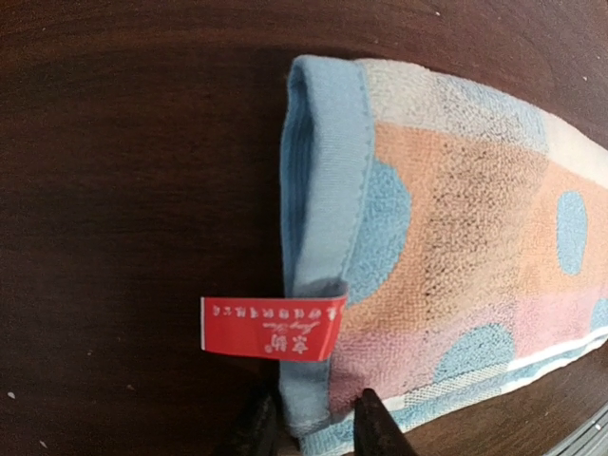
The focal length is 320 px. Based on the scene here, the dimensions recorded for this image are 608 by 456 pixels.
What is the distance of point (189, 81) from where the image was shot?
3.10 inches

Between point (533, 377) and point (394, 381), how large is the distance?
0.10 m

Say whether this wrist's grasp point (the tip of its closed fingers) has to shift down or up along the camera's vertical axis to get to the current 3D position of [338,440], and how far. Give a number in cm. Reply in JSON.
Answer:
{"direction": "down", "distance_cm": 1.8}

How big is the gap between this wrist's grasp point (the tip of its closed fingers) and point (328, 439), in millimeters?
18

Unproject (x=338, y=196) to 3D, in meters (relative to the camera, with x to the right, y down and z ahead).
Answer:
(0.006, -0.010, 0.073)

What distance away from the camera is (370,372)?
95 mm

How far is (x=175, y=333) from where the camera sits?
0.279 ft

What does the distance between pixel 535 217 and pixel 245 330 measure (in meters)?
0.12

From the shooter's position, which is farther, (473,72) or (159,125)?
(473,72)

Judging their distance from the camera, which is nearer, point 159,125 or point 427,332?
point 159,125

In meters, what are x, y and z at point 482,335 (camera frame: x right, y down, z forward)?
(0.067, 0.039, 0.110)

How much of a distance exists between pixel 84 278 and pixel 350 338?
0.08 meters

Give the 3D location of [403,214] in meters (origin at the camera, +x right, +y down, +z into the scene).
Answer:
(0.026, -0.007, 0.087)

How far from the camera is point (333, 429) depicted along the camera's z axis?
0.313ft

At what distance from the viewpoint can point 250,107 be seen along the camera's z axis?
0.279 ft

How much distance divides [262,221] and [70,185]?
5.8 cm

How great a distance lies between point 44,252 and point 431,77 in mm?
125

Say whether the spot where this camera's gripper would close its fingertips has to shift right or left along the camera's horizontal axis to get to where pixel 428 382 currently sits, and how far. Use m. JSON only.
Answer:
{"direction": "right", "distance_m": 0.042}

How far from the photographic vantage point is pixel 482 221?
98 millimetres

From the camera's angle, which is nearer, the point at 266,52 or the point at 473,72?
the point at 266,52

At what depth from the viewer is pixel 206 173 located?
0.274 feet

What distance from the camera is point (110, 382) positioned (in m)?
0.08

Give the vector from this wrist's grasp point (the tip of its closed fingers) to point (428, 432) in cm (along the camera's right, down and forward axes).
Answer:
(5.2, 3.5, 2.6)

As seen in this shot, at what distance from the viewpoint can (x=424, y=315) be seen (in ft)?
0.32
